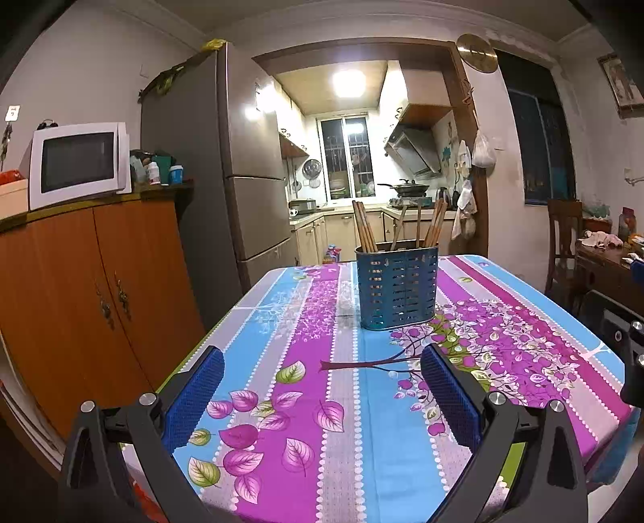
which is nearer, the blue perforated utensil holder seen at (x=397, y=288) or the striped floral cloth seen at (x=305, y=386)
striped floral cloth

Is the fridge seen at (x=226, y=169) further back in the scene than point (x=228, y=439)? Yes or no?
Yes

I want to know how far point (x=168, y=301) is from the camera. In meters, please. Digits only.
0.833

